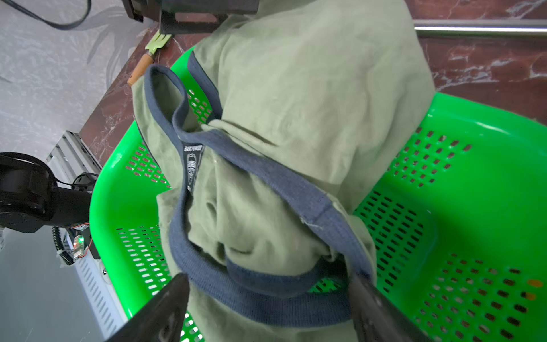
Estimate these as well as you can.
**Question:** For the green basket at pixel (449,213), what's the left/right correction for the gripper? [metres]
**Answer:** Estimate: 0.16 metres right.

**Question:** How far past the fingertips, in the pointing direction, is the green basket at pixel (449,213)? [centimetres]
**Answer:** Still 7 centimetres.

